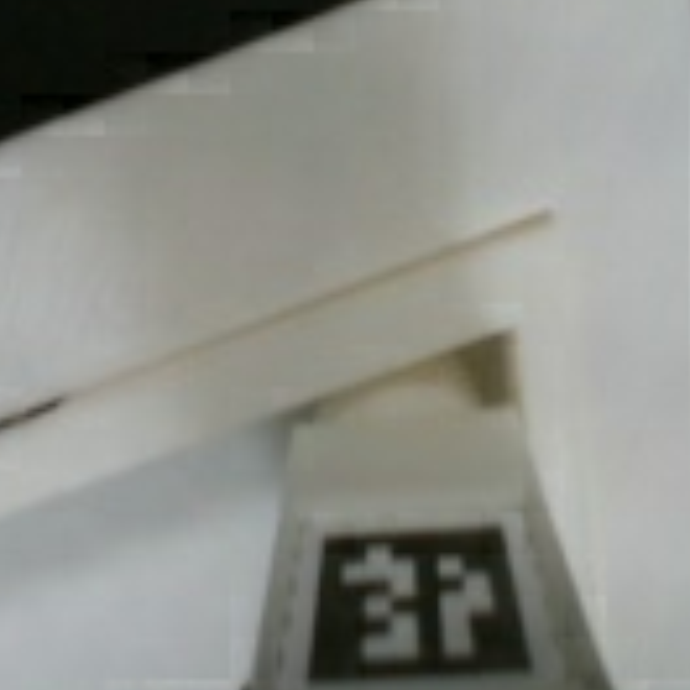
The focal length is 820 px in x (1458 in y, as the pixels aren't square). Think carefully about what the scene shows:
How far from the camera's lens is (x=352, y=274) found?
115mm

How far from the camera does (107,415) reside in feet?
0.391

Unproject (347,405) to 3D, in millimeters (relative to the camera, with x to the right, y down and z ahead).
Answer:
(0, 5, 120)

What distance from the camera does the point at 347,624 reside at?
0.076m

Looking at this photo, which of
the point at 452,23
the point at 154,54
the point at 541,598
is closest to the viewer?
the point at 541,598

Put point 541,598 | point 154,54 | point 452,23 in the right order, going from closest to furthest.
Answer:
point 541,598 → point 452,23 → point 154,54

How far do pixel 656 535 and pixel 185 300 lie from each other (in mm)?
70

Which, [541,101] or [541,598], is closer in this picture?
[541,598]

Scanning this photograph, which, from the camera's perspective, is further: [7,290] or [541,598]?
[7,290]

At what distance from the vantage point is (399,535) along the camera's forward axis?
8.7cm

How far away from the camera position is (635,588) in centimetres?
11.9

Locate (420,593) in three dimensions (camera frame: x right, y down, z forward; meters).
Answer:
(0.007, 0.013, 0.079)

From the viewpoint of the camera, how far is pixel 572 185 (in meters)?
0.112

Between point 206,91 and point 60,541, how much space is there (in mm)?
63

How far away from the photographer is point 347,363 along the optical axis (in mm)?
117

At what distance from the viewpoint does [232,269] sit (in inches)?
4.55

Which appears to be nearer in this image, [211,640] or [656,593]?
[656,593]

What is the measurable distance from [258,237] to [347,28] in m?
0.020

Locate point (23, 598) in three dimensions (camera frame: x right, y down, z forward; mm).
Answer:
(-58, 26, 151)

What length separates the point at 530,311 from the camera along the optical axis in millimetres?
115

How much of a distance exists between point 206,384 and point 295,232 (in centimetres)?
1.8

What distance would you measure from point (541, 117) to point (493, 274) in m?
0.014

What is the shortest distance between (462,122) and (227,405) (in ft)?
0.131
